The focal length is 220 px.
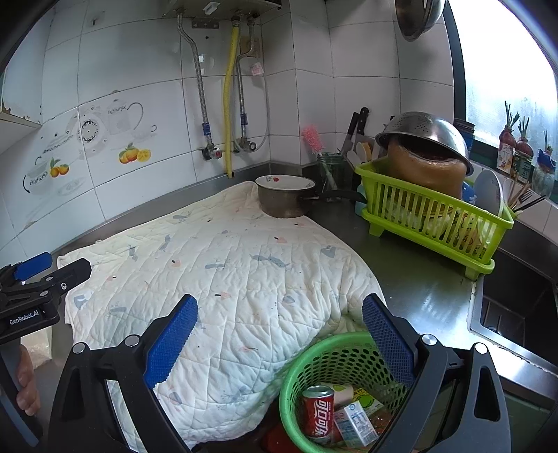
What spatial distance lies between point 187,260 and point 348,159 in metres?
0.59

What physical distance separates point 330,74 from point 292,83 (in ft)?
0.72

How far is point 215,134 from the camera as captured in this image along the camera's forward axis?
634mm

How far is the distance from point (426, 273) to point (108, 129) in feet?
2.93

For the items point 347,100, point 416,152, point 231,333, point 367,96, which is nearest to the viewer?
point 231,333

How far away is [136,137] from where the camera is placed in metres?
0.47

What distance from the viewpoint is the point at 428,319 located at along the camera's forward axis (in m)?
0.31

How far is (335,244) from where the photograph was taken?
0.52m

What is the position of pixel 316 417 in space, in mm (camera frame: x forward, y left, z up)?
(294, -72, -343)

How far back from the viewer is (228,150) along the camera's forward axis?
678 mm

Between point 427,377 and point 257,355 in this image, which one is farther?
point 257,355

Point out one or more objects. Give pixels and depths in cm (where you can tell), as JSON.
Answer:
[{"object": "metal pot", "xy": [284, 200], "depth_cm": 61.1}, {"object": "green dish rack", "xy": [432, 216], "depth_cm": 39.9}, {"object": "sink", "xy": [516, 314]}, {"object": "green perforated basket", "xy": [328, 359], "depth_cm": 38.9}, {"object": "red cola can", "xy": [318, 415], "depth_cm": 29.7}, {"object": "small carton", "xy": [356, 423]}]

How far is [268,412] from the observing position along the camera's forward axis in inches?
15.63

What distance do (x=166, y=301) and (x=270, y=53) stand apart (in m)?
0.85

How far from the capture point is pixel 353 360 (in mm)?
402

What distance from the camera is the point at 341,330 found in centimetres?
39.4

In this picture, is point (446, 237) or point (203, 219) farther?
point (203, 219)

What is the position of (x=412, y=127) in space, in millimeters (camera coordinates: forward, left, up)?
(355, -292, 240)
